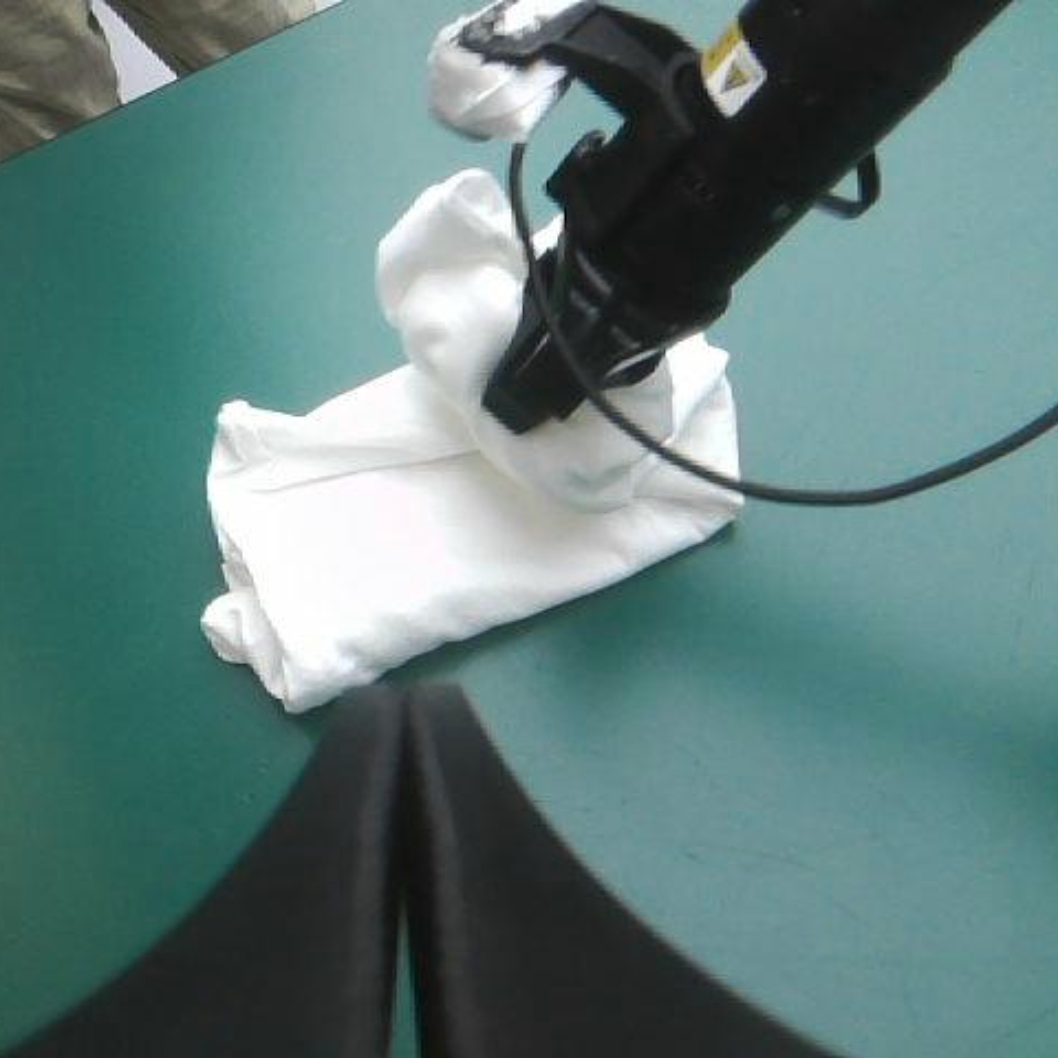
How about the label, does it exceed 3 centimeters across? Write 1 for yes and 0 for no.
0
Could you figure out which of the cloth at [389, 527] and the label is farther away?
cloth
